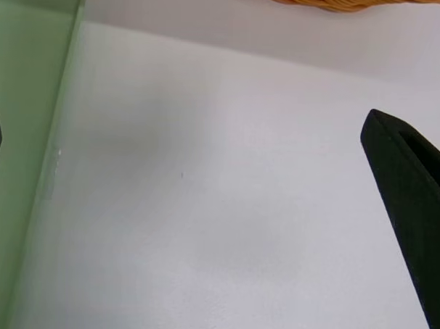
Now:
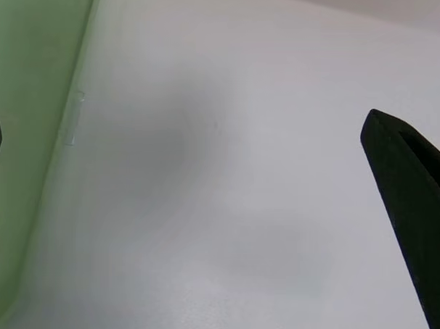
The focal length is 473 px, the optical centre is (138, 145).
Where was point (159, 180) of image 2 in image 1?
[130, 228]
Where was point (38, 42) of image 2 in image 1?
[15, 104]
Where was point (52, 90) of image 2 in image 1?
[29, 148]
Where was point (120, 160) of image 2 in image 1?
[94, 212]
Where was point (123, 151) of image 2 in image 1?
[96, 203]
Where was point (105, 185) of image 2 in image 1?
[81, 235]
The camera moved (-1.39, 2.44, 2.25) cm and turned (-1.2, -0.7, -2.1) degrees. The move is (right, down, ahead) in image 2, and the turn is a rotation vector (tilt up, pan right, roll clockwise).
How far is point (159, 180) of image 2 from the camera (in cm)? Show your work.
In image 1: (130, 228)
Lens distortion: small
Corrected for the turn = (130, 228) rotated by (1.2, 0.7, 2.1) degrees = (133, 218)
Disparity in y = 218 - 180 = 38 px
Pixels from centre = 218 - 145 = 73 px
Depth = (focal length × move down - pixels from centre × move ahead) / disparity = (473 × 2.44 - 73 × 2.25) / 38 = (1154.12 - 164.25) / 38 = 989.87 / 38 = 26.0 cm
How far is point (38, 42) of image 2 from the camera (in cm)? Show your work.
In image 1: (15, 104)
Lens distortion: small
Corrected for the turn = (15, 104) rotated by (1.2, 0.7, 2.1) degrees = (23, 90)
Disparity in y = 90 - 42 = 48 px
Pixels from centre = 90 - 145 = -55 px
Depth = (focal length × move down - pixels from centre × move ahead) / disparity = (473 × 2.44 - (-55) × 2.25) / 48 = (1154.12 - (-123.75)) / 48 = 1277.87 / 48 = 26.6 cm
